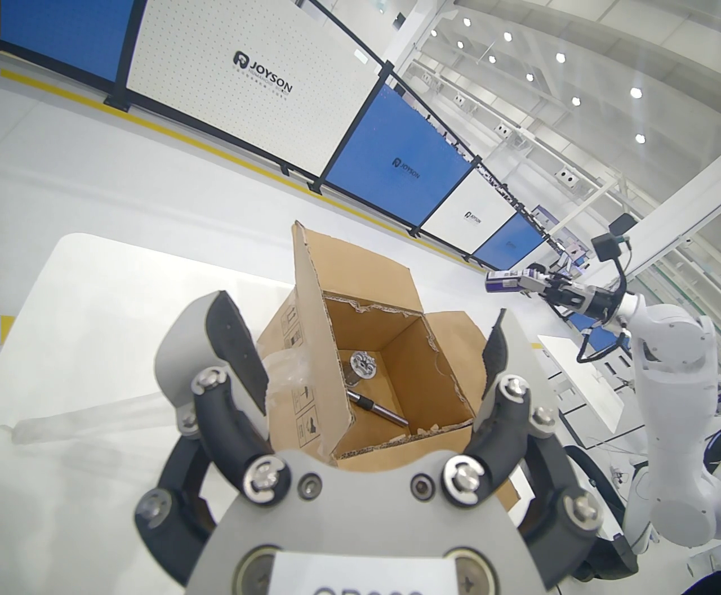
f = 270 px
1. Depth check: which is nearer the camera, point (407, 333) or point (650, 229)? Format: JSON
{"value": "point (407, 333)"}
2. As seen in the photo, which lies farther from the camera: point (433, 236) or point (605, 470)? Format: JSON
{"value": "point (433, 236)"}
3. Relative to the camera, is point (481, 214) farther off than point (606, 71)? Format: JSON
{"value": false}
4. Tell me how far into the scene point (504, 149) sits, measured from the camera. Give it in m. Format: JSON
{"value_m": 6.81}
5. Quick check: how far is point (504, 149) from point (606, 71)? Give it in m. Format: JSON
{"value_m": 2.60}
